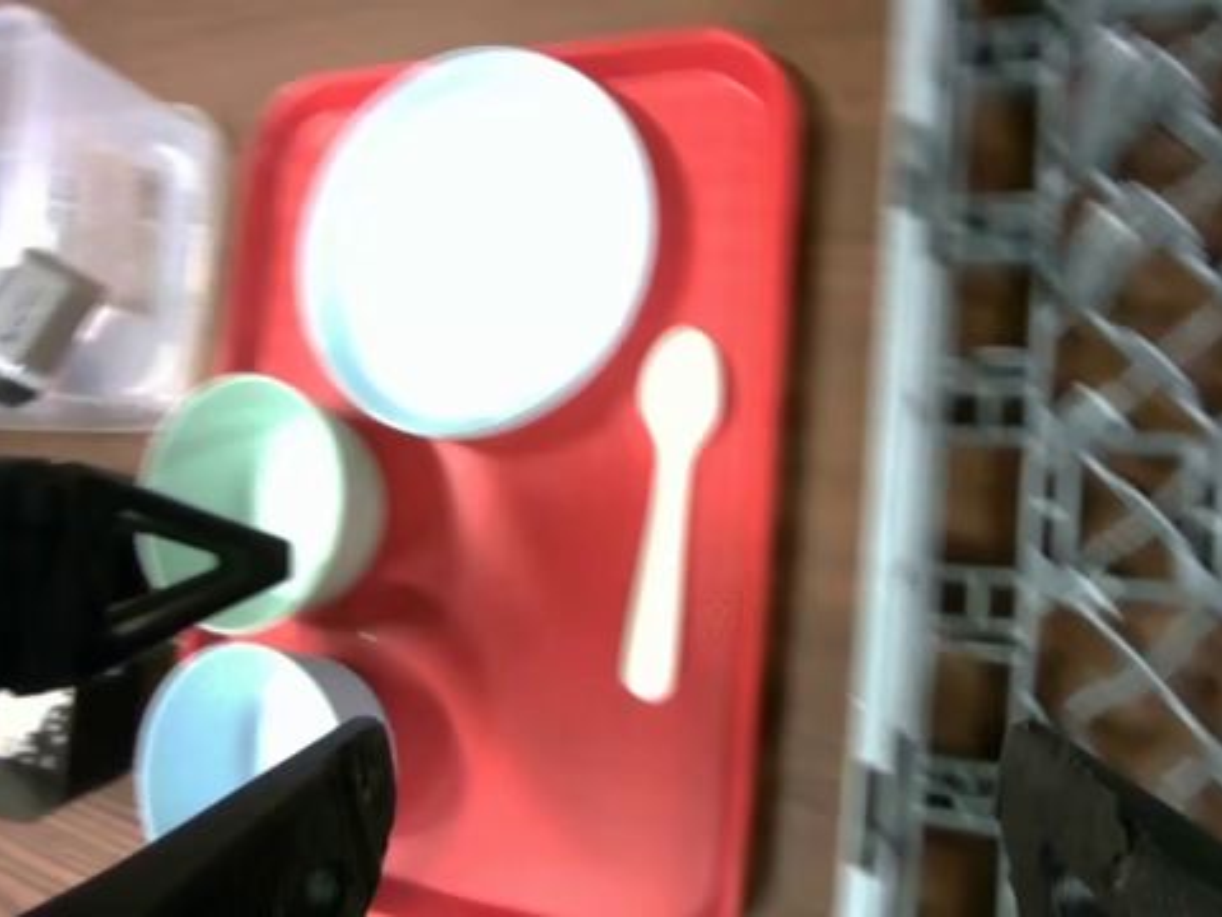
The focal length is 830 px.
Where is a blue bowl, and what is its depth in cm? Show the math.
Pixel: (245, 739)
Edges: (137, 763), (353, 672)
Size in pixels = sqrt((353 - 137)^2 + (763 - 672)^2) = 234 px
Real size ≈ 11.4 cm
Depth = focal length * real size / size in pixels = 830 * 11.4 / 234 = 40.4 cm
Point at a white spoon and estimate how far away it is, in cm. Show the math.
Pixel: (665, 510)
Edges: (660, 702), (685, 326)
Size in pixels = sqrt((685 - 660)^2 + (702 - 326)^2) = 377 px
Real size ≈ 16.0 cm
Depth = focal length * real size / size in pixels = 830 * 16.0 / 377 = 35.2 cm
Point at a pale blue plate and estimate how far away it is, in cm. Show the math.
Pixel: (479, 243)
Edges: (477, 49), (477, 436)
Size in pixels = 436 - 49 = 387 px
Real size ≈ 18.3 cm
Depth = focal length * real size / size in pixels = 830 * 18.3 / 387 = 39.2 cm
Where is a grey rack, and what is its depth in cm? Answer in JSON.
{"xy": [1213, 383], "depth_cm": 29.1}
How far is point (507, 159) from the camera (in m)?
0.40
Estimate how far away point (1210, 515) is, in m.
0.29
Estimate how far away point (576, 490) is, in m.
0.37
